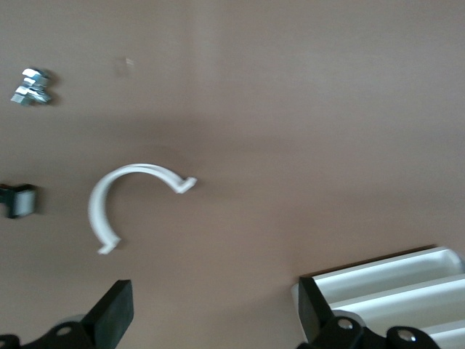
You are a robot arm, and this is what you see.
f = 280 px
Q: Which direction, up or down in its own view, must the hand go to point right at the white curved strip at <179, 185>?
A: Up
Q: Depth estimate for the white curved strip at <179, 185>, please.
A: 0.436 m
Q: Find the left/right offset of the white curved strip at <179, 185> relative to the tips of the gripper.
A: 0.075 m to the left
